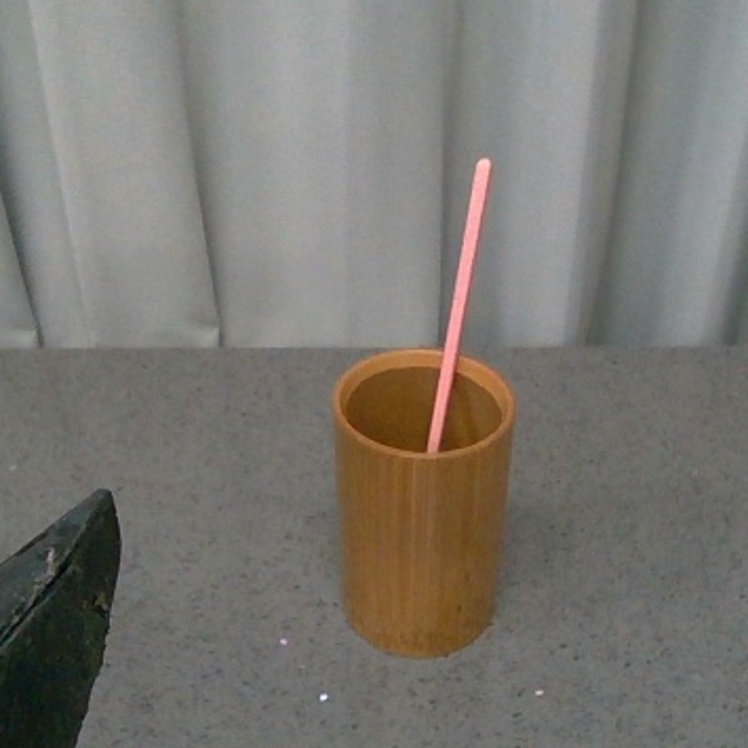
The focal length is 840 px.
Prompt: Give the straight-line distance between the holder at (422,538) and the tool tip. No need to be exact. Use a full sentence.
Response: Distance from the claw tips to the holder is estimated at 11 inches.

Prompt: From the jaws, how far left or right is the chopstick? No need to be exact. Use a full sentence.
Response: With respect to the gripper tips, the lateral displacement of the chopstick is 1 inch right.

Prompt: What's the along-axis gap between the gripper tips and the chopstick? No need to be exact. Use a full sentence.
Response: Ignoring sideways offset, the chopstick is ahead of the fingertips along the gripper's axis by 11 inches.

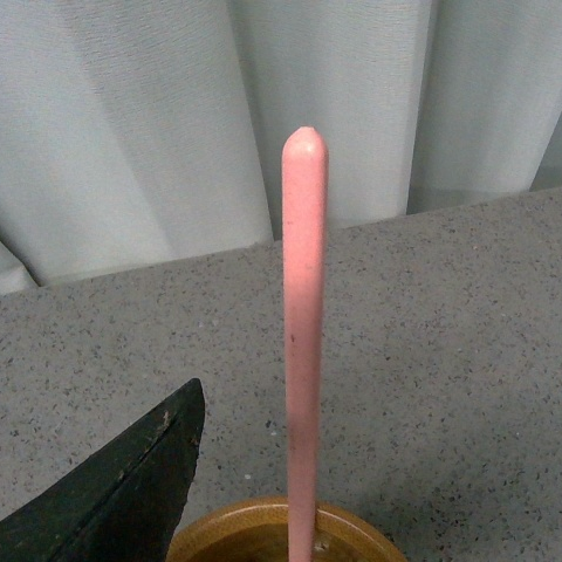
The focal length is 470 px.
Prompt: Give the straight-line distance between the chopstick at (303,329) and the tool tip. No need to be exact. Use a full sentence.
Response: Distance from the claw tips to the chopstick at (303,329) is estimated at 1 inch.

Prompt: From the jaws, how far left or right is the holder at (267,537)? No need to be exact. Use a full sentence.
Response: With respect to the gripper tips, the lateral displacement of the holder at (267,537) is 1 inch left.

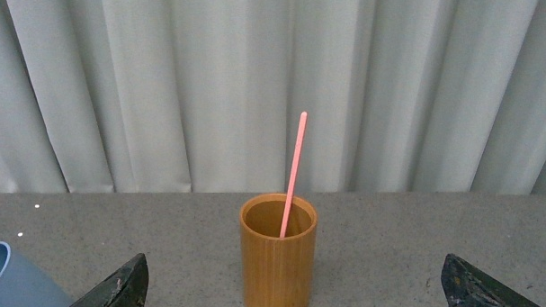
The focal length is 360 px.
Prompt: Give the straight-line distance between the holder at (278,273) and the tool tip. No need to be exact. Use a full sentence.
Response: Distance from the claw tips to the holder is estimated at 11 inches.

